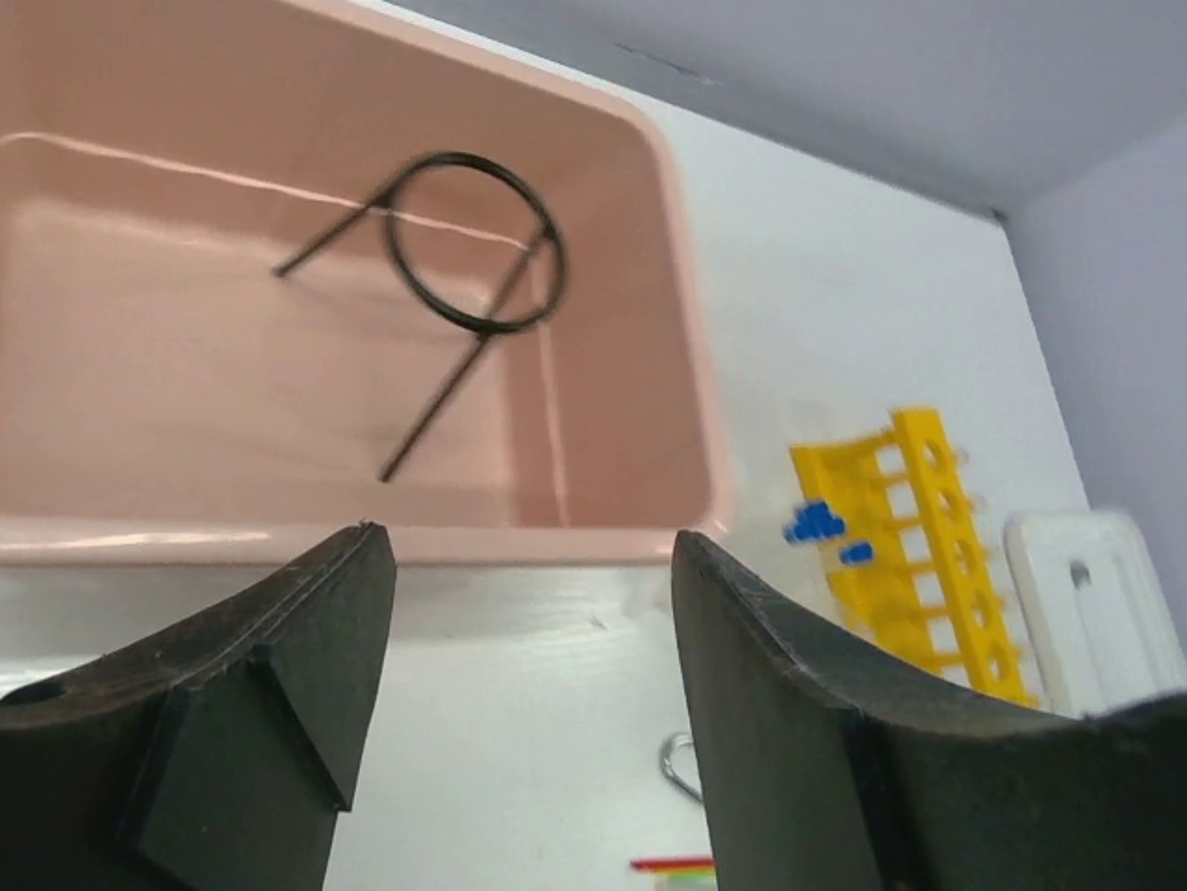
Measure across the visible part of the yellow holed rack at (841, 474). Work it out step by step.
Actual size: about 9.7 cm
Edges: (837, 598), (983, 551)
Size in the image = sqrt((983 - 837)^2 + (598 - 551)^2) = 153 px
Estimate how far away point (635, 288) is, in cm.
37.5
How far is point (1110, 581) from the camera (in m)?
0.746
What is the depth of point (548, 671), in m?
0.423
